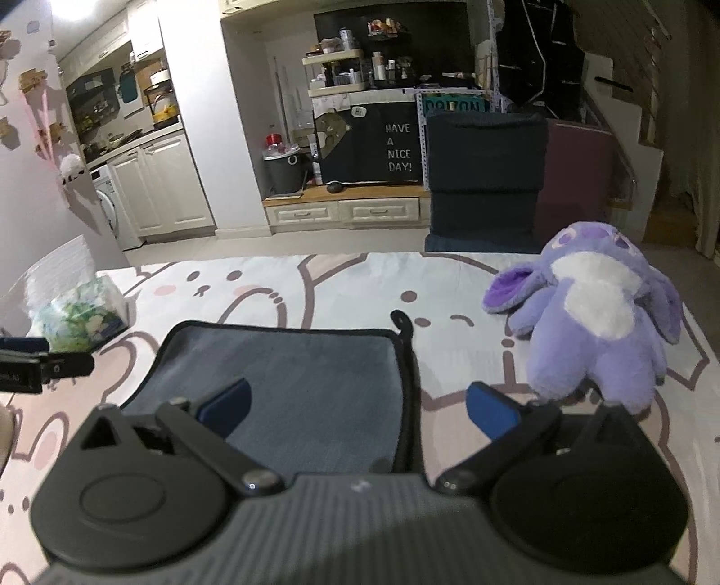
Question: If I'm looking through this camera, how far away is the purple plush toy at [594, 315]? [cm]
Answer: Maybe 24.0 cm.

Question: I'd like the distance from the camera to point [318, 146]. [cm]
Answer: Estimated at 183.2 cm.

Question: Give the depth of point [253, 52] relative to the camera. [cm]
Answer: Depth: 160.4 cm.

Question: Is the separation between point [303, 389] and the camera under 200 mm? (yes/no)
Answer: No

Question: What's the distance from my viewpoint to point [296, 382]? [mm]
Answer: Somewhere near 302 mm.

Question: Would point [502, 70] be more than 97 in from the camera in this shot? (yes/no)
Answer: No

